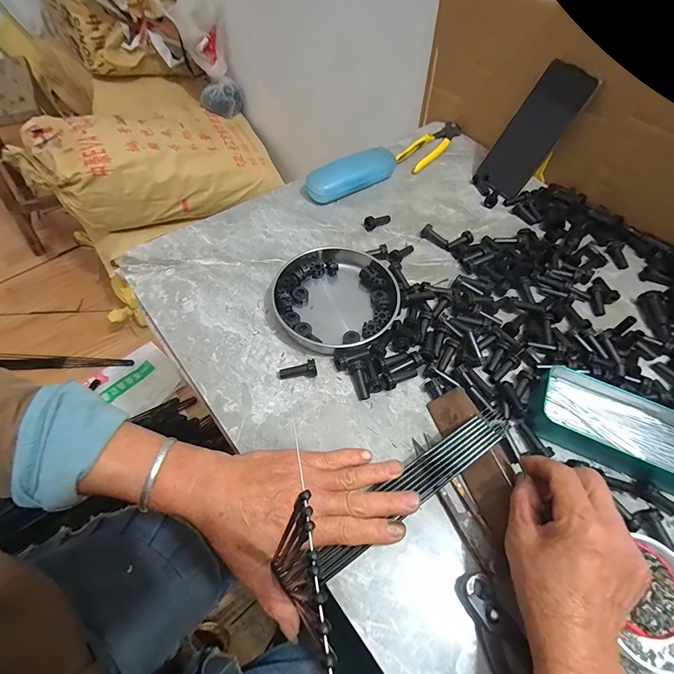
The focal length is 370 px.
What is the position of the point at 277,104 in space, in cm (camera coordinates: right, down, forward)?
(-25.4, -99.7, 156.7)

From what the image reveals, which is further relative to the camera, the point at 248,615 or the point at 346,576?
the point at 248,615

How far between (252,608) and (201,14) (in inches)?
65.14

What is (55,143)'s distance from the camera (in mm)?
965

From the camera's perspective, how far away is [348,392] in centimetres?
37.5

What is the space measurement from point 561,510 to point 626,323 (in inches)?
10.73

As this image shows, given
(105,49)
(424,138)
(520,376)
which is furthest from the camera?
(105,49)

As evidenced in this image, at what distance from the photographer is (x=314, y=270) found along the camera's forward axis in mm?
449

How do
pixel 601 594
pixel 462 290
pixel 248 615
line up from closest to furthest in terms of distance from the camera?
pixel 601 594, pixel 462 290, pixel 248 615

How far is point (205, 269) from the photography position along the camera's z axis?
1.494ft

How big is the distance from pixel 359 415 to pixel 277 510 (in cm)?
12.0

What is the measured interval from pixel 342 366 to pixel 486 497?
0.582 feet

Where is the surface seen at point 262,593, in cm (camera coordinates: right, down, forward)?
(-5.6, 19.2, 27.4)

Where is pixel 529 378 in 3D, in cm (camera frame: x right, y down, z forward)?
(20.1, 4.3, 38.0)

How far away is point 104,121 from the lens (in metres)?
1.043

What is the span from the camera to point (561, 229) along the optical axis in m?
0.532

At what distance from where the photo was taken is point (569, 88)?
49.9 cm

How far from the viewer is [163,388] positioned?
3.945ft

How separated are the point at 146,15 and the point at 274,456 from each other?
1.562m

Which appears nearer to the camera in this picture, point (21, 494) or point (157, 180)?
point (21, 494)

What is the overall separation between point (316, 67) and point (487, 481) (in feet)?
5.690

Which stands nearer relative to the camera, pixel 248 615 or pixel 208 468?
pixel 208 468

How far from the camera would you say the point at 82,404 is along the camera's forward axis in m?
0.289
